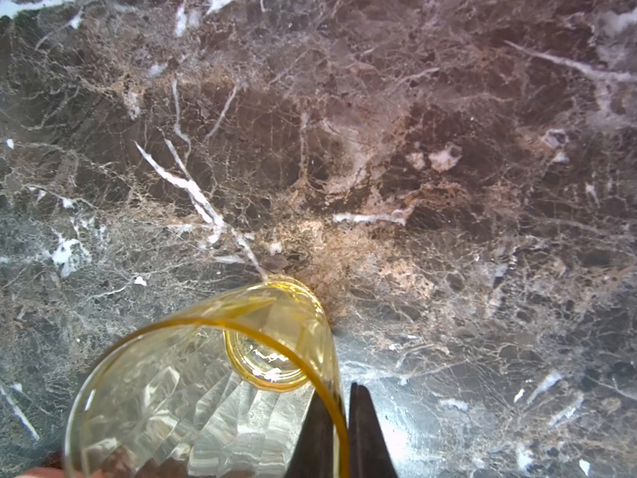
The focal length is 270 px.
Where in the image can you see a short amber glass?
[190,393]

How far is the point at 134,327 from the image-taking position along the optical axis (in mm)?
199

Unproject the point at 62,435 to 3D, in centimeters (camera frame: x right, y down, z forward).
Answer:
(-19.6, 14.2, 21.9)

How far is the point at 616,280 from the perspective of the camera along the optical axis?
5.05 inches

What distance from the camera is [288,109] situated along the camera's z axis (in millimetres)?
165

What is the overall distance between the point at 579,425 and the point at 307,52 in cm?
24.8

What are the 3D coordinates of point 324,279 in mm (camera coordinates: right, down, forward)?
(4, 24, 165)

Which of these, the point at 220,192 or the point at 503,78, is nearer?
the point at 503,78

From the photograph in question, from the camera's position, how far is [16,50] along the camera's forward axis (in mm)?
207

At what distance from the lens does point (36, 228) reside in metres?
0.213

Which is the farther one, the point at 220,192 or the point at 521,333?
the point at 220,192

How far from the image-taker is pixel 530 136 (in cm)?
13.5

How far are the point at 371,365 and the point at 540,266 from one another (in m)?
0.108

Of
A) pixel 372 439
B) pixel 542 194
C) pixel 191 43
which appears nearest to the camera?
pixel 372 439

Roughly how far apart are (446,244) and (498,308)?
0.143 ft

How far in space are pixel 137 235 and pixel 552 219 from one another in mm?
254

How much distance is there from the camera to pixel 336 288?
0.536ft

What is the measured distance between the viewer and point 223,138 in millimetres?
175
